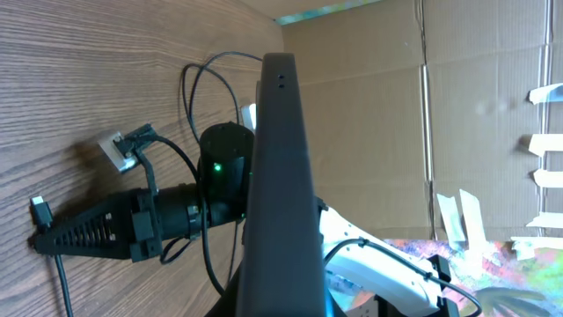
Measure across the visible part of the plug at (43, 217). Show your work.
Actual size ≈ 3.3 cm
Endpoints: (36, 196), (47, 229)
Apparent size = sqrt((47 - 36)^2 + (229 - 196)^2) = 35 px
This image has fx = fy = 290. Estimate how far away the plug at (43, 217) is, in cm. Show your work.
Distance = focal length * actual size / apparent size = 290 * 3.3 / 35 = 27.3 cm
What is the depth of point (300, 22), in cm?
98.2
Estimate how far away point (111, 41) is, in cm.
36.2
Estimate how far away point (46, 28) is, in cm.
29.3
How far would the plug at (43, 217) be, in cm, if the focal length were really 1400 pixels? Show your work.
Distance = focal length * actual size / apparent size = 1400 * 3.3 / 35 = 132.0 cm
